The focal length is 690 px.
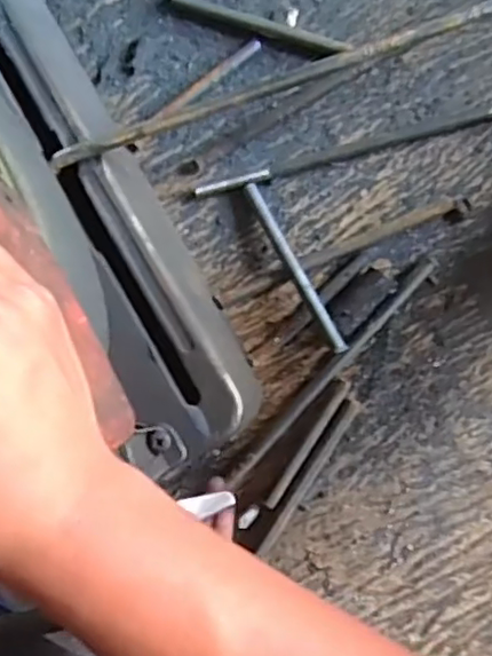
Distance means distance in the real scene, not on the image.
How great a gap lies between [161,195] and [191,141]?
0.167 feet

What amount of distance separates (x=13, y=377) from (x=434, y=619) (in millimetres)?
465

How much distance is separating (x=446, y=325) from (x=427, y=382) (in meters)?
0.05

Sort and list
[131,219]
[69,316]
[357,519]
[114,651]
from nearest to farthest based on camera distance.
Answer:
[114,651], [69,316], [131,219], [357,519]

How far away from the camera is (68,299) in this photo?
0.34 m

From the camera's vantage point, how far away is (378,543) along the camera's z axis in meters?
0.56

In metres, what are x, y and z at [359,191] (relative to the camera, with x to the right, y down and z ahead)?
(0.091, -0.109, 0.551)

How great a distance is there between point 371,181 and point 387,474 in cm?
23.3

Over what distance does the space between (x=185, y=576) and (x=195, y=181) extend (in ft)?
1.34

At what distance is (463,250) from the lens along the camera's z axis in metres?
0.54

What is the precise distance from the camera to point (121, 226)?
51.4 cm

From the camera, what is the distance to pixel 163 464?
508 mm

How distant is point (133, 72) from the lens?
1.900ft

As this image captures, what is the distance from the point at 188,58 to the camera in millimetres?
573

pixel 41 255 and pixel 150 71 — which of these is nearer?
pixel 41 255

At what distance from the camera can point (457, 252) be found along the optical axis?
53.9 cm

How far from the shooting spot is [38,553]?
0.701ft

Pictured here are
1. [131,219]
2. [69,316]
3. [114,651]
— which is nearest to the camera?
[114,651]

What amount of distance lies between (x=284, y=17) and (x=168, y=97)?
114 millimetres

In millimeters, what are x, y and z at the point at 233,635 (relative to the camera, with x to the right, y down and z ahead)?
(-4, 90, 207)

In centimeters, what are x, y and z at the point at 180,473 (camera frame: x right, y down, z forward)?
(-5.5, 12.0, 58.1)

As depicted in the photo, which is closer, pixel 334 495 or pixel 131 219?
pixel 131 219
